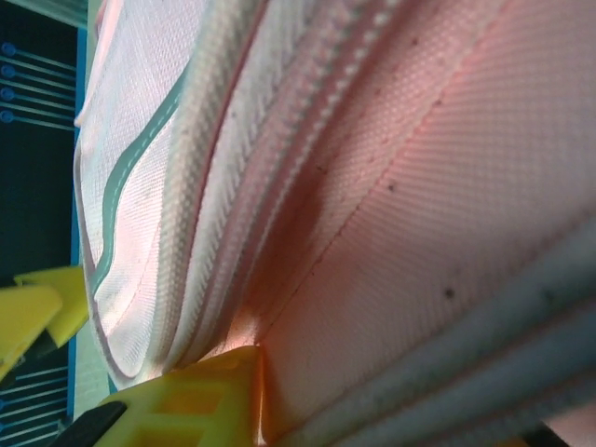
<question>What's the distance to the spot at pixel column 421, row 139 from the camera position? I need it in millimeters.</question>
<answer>Close to 67 mm.</answer>
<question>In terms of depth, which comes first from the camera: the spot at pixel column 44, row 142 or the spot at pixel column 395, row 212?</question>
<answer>The nearer one is the spot at pixel column 395, row 212.</answer>
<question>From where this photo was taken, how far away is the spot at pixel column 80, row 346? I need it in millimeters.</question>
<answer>Approximately 574 mm.</answer>
